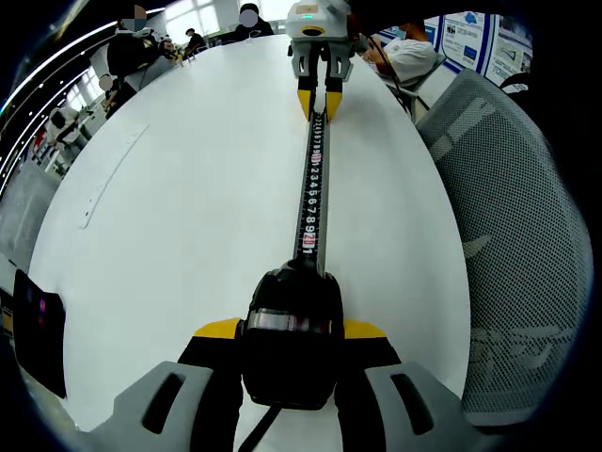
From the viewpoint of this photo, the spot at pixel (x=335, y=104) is 23.9 cm away.
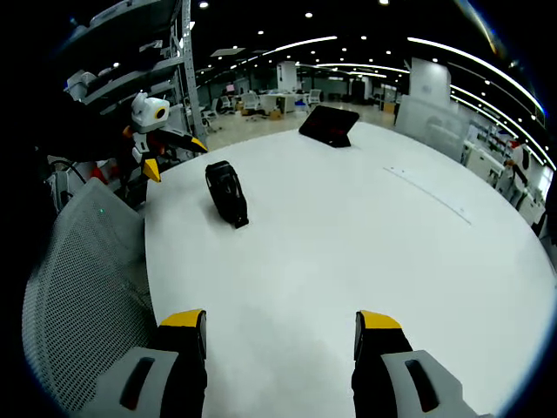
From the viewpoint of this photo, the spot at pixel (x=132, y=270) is 23.2 cm away.
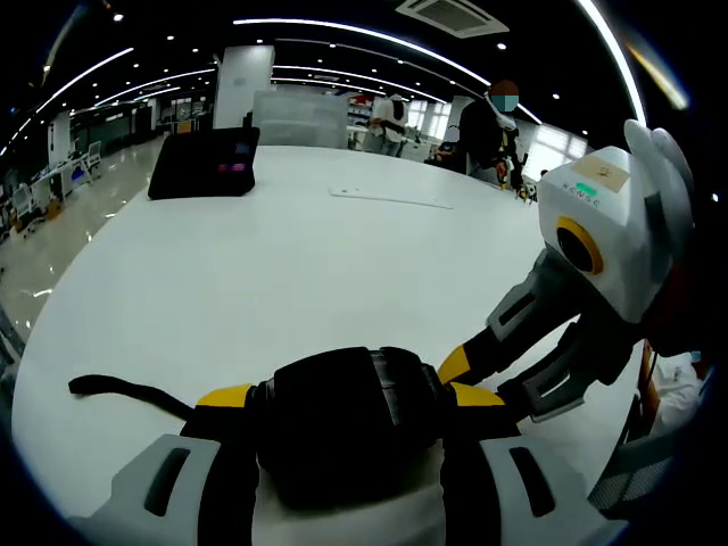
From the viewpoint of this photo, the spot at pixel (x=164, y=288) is 18.5 cm away.
